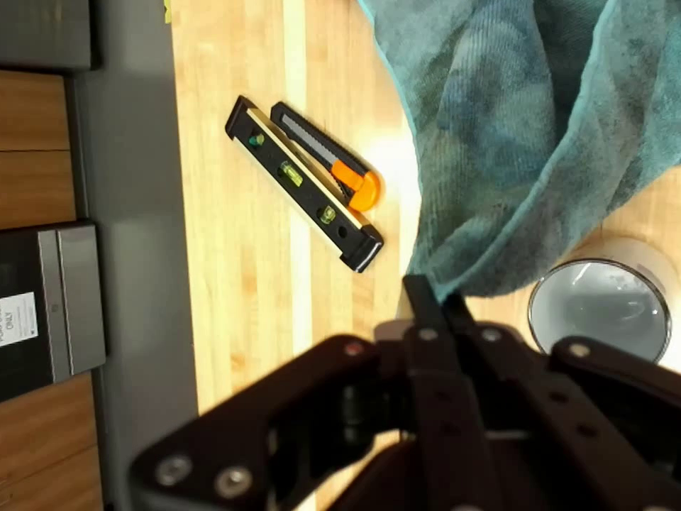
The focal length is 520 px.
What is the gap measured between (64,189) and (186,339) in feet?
2.978

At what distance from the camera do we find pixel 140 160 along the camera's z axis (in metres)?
2.309

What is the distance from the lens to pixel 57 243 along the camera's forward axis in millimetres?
2371

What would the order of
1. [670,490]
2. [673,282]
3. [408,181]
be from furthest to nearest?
[408,181] > [673,282] > [670,490]

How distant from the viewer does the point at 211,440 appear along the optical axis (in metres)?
0.089

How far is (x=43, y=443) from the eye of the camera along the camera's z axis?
2497mm

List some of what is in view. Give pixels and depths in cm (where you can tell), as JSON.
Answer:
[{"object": "black level", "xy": [301, 180], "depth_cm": 51.2}, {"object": "teal towel", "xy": [521, 135]}, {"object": "orange-black utility knife", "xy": [325, 152], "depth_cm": 49.3}]

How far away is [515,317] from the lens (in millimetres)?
427

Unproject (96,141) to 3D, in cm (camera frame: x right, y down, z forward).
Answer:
(-116.8, -54.5, 247.8)

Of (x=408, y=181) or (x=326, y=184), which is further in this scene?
(x=326, y=184)

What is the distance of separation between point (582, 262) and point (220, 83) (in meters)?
0.428

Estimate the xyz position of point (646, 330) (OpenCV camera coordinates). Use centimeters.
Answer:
(16.5, 4.0, 28.2)

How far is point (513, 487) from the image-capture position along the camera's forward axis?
8.3 cm

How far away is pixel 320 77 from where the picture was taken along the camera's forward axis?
492 millimetres

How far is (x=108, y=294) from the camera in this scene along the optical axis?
104.88 inches

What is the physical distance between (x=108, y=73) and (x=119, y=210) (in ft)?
2.037

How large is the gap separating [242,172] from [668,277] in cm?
41.1

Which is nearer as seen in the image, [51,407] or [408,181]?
[408,181]
